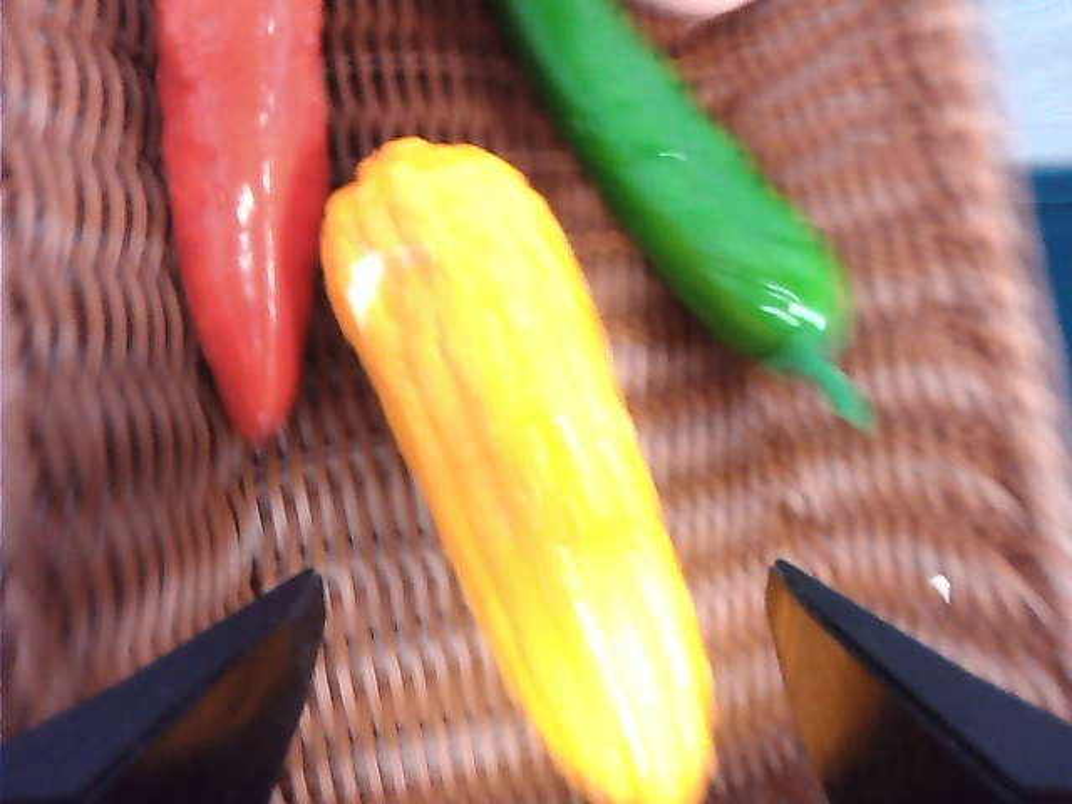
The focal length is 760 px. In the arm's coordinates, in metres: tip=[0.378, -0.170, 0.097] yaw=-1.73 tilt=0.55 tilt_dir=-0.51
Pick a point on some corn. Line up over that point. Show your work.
Corn: pixel (521, 505)
Where the gripper would land: (535, 578)
Error right in the image: about -0.003 m
Error up in the image: about 0.013 m
Image right, in the arm's axes = (cos(yaw), sin(yaw)) = (cos(-1.73), sin(-1.73)) = (-0.159, -0.987)
Image up, in the arm's axes = (-sin(yaw), cos(yaw)) = (0.987, -0.159)
Move = error right * image right + error up * image up = -0.003 * (-0.159, -0.987) + 0.013 * (0.987, -0.159) = (0.013, 0.001) m
Goal = tip + move = (0.378, -0.170) + (0.013, 0.001) = (0.391, -0.169) m
Length of the move = sqrt(0.013^2 + 0.001^2) = 0.013 m
Lined up before the move (within 0.02 m)? 0.013 < 0.02, so yes
